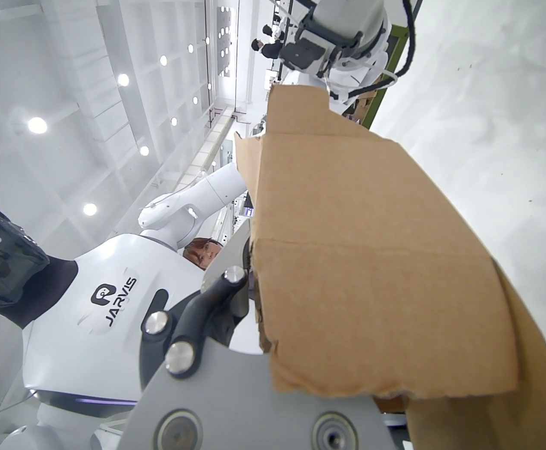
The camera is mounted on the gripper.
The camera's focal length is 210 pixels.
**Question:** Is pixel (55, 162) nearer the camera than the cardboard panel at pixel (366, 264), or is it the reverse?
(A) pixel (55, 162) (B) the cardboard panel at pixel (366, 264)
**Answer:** B

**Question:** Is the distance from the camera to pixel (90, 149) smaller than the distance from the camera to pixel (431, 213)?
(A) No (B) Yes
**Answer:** A

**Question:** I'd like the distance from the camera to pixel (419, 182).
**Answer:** 0.1 meters

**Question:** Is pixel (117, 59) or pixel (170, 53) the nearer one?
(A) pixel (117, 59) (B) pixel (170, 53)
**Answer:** A

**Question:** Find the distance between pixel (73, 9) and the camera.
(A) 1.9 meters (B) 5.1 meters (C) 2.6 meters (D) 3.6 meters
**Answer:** C

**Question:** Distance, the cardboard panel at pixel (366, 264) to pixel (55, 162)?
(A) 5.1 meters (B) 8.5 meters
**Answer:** A

